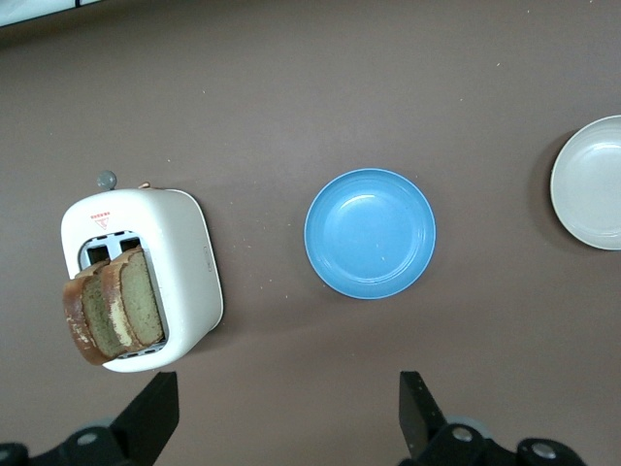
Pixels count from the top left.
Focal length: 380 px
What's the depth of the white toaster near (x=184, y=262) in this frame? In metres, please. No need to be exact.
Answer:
Approximately 0.48 metres
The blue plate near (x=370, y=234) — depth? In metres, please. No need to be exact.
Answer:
Approximately 0.59 metres
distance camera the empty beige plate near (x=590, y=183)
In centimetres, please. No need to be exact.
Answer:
Approximately 57 centimetres
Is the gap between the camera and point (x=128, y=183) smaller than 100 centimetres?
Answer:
Yes
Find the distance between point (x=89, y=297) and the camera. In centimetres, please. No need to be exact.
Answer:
Approximately 40 centimetres
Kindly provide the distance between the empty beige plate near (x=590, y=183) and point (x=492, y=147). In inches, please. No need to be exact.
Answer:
Approximately 6 inches
